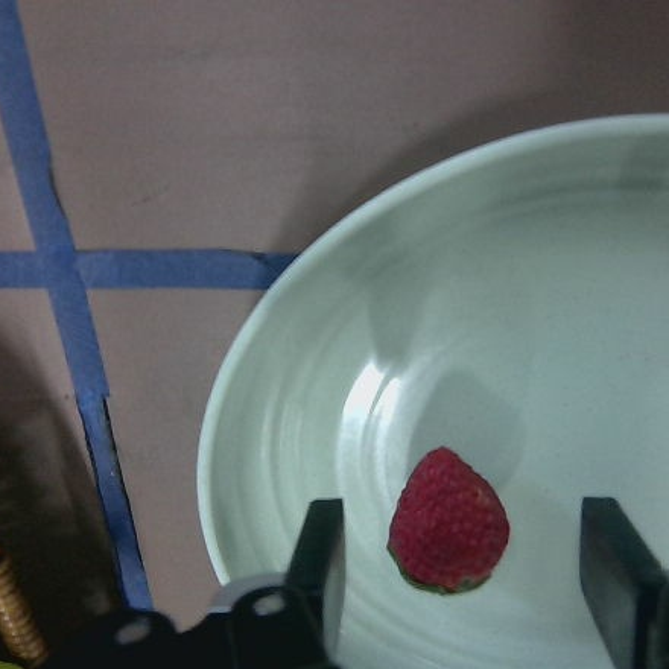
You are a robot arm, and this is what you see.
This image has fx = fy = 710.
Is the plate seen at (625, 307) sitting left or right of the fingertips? right
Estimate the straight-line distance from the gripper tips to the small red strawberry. 1.2 centimeters
